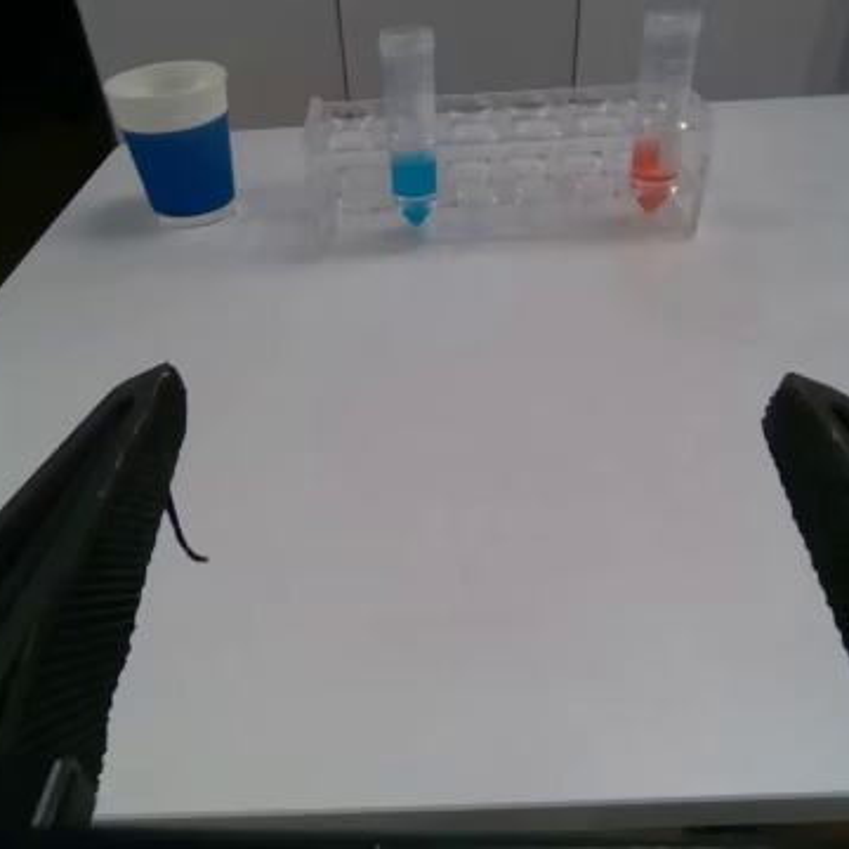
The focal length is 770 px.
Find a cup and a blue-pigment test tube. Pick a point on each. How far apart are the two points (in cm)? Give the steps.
Cup: pixel (168, 97), depth ≈ 46.0 cm
Blue-pigment test tube: pixel (409, 38), depth ≈ 41.9 cm
Difference across the image ≈ 14.6 cm
Depth difference = 46.0 - 41.9 = 4.1 cm
Straight-line distance = sqrt(difference across the image^2 + depth difference^2) = sqrt(14.6^2 + 4.1^2) = 15.2 cm
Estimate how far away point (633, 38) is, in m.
1.22
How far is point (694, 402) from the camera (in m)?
0.35
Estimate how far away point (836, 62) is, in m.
1.05
